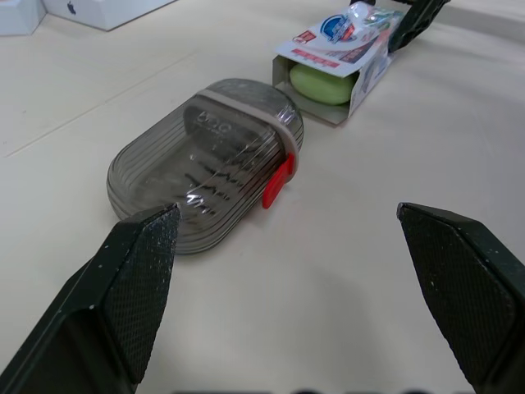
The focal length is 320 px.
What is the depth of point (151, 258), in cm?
7.7
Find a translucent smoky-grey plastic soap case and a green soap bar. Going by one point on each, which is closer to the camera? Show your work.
Translucent smoky-grey plastic soap case: at (256, 129), depth ~ 16.3 cm
Green soap bar: at (323, 88), depth ~ 23.2 cm
Comparison: 16.3 < 23.2
Closer: translucent smoky-grey plastic soap case
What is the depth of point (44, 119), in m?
0.235
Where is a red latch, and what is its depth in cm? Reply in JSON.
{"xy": [277, 180], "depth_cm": 16.1}
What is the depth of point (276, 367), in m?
0.124
